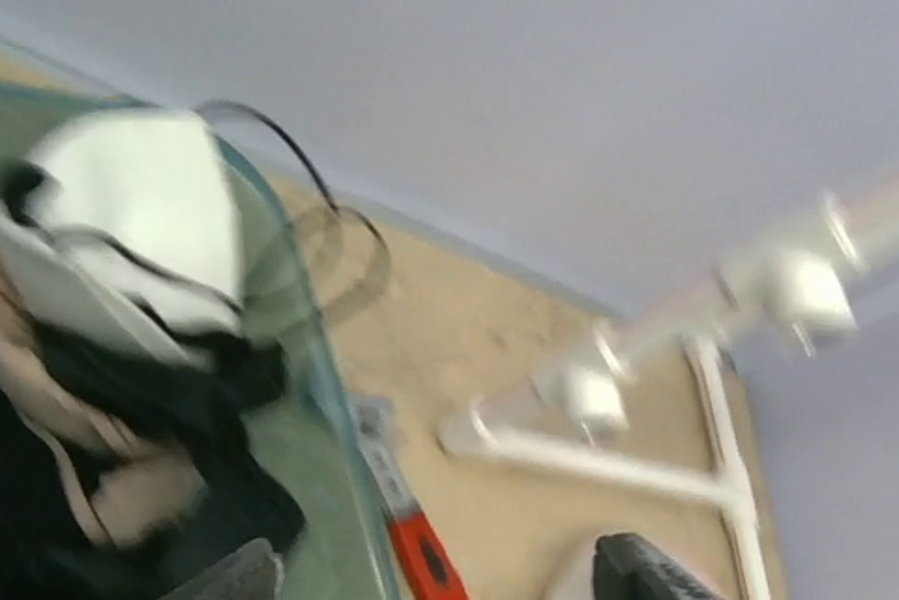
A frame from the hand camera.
the beige garment located at (143,495) left/right of gripper = Left
the beige garment located at (143,495) distance from viewpoint = 382 mm
